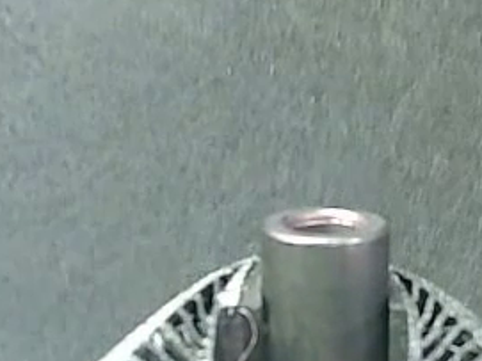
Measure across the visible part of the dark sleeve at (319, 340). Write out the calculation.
True size: about 1.8 cm
Opposite edges: (266, 338), (389, 343)
Apparent size = sqrt((389 - 266)^2 + (343 - 338)^2) = 123 px
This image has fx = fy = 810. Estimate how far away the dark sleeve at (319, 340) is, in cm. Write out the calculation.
Depth = focal length * true size / apparent size = 810 * 1.8 / 123 = 11.9 cm
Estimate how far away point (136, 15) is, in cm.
22.7
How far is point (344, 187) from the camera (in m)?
0.21
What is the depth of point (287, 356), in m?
0.12
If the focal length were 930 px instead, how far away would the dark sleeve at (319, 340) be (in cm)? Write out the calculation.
Depth = focal length * true size / apparent size = 930 * 1.8 / 123 = 13.6 cm
